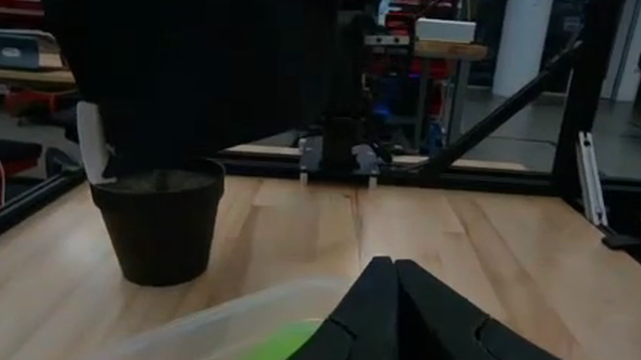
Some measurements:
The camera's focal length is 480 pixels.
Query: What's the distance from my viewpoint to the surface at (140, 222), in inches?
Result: 17.1in
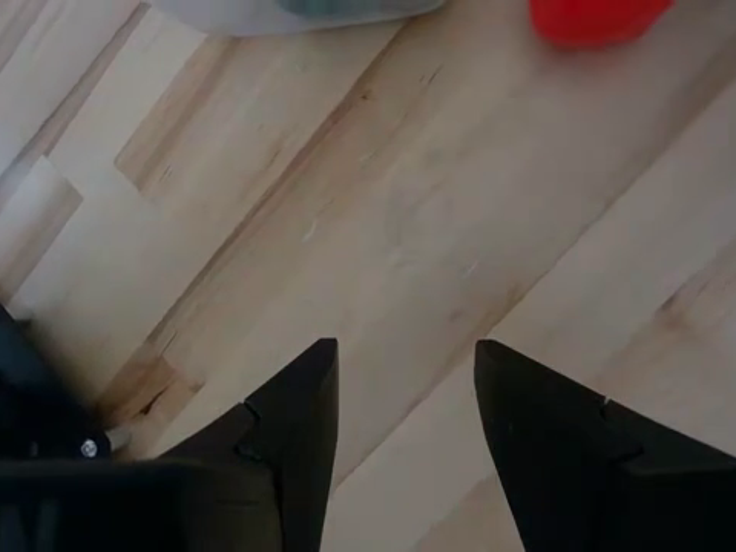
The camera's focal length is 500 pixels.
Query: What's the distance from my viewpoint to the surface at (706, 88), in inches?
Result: 8.8in
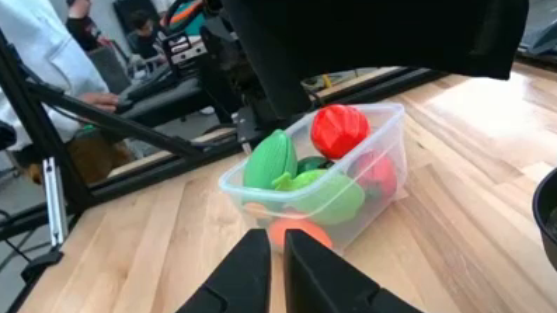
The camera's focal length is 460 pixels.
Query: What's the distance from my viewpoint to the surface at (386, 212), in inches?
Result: 17.6in
